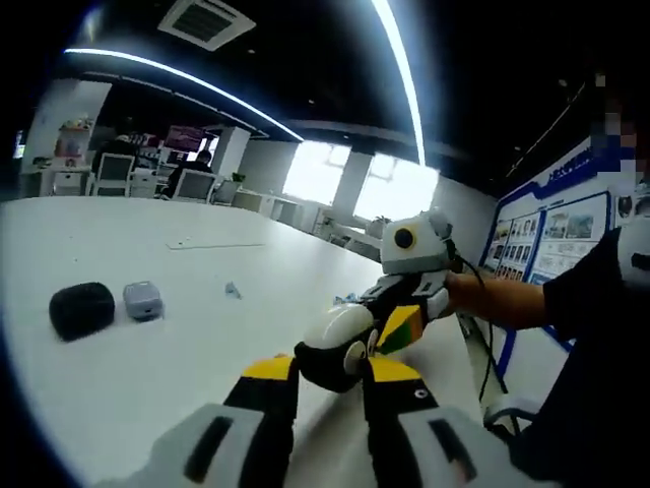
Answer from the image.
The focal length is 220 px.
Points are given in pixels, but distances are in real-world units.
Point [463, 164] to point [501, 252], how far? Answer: About 2.00m.
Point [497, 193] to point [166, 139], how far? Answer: About 6.15m.
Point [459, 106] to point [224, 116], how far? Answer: About 5.52m.
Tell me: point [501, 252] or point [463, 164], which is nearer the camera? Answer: Point [501, 252].
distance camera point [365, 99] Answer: About 2.76m.
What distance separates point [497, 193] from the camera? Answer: About 3.50m.
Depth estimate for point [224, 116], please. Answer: About 4.38m.
